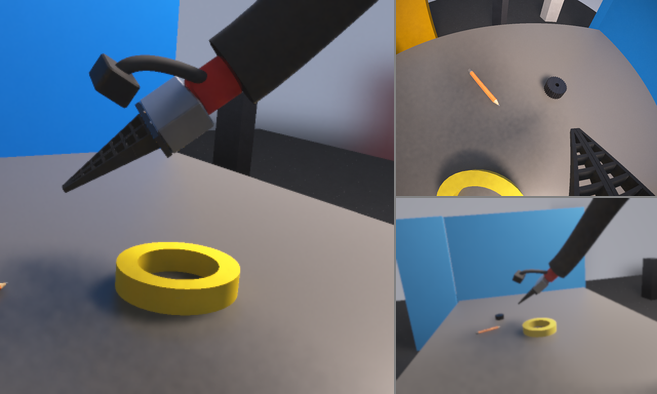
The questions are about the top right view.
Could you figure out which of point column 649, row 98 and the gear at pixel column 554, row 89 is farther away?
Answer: point column 649, row 98
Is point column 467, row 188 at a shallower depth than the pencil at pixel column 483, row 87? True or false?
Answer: True
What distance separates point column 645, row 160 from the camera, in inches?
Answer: 6.7
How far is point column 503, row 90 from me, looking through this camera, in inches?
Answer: 7.9
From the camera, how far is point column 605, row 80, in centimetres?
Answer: 26.6
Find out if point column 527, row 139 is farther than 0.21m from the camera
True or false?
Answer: False
